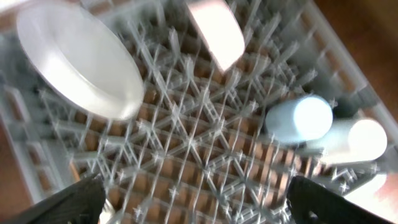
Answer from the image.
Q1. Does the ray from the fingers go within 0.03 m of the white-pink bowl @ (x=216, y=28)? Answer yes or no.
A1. no

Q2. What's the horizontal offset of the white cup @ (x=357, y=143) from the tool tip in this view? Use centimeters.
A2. Close to 22.5 cm right.

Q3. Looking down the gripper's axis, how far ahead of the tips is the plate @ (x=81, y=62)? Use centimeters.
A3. Roughly 15.9 cm ahead of the tips.

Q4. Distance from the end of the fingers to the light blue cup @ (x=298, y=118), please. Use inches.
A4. Close to 9.3 in.

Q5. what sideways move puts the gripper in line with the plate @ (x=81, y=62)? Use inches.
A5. 5.2 in left to line up with the plate @ (x=81, y=62).

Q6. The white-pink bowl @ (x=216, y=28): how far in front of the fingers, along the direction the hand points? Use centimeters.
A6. 23.3 cm from the fingertips.

